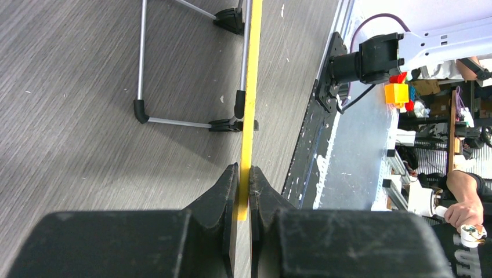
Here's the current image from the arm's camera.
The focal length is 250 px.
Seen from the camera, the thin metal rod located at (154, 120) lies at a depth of 281 mm.
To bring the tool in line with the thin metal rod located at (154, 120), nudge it left.
